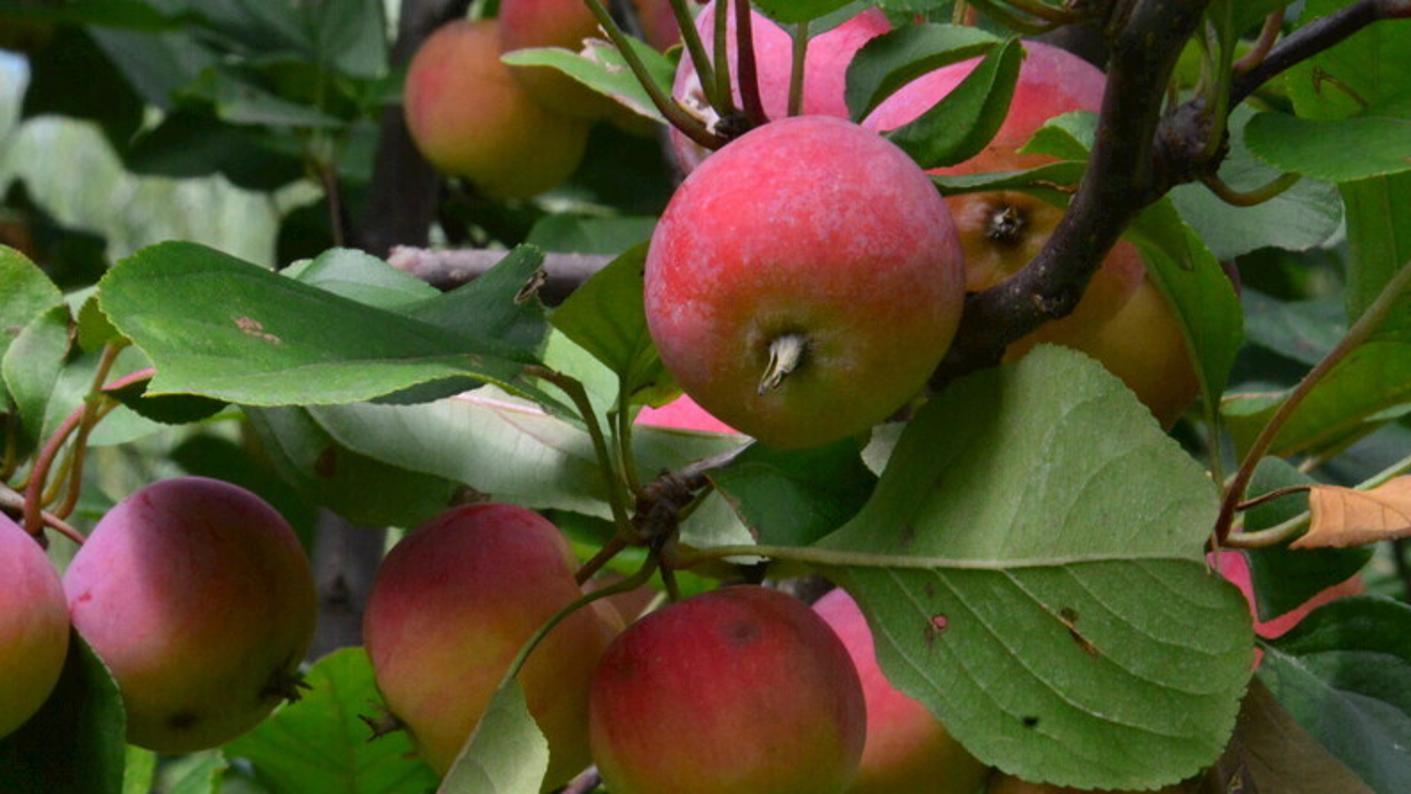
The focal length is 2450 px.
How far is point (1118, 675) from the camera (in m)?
0.382
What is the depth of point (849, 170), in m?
0.366
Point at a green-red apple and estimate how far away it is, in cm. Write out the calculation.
Position in the image: (803, 283)
Endpoints: (732, 426), (876, 137)
Size in the image = √((876 − 732)² + (426 − 137)²) = 323 px
True size ≈ 4.8 cm
Distance from the camera = focal length × true size / size in the image = 2450 × 4.8 / 323 = 36.4 cm
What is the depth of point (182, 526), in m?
0.429
